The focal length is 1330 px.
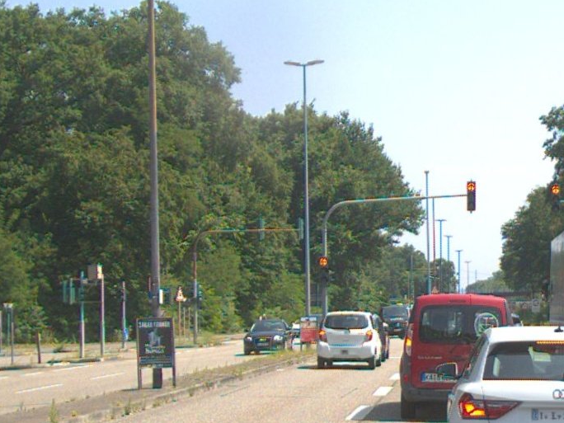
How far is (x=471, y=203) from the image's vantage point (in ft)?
176

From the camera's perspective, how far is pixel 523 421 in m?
9.44

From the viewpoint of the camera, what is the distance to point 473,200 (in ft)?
176

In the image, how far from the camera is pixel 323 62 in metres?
50.0

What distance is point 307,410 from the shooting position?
69.4ft

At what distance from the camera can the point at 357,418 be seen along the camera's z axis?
19342 millimetres

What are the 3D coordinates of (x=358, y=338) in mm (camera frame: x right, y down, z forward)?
(2062, 3297, 36330)

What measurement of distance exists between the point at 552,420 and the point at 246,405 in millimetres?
13183

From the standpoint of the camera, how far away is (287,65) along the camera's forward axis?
5033 cm

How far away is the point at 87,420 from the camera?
17.6 meters

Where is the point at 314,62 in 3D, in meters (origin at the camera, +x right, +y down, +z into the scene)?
(1.24, -5.25, 50.07)

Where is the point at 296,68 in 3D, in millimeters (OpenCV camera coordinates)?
(573, -5029, 50260)

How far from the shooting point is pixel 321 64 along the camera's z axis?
165 feet
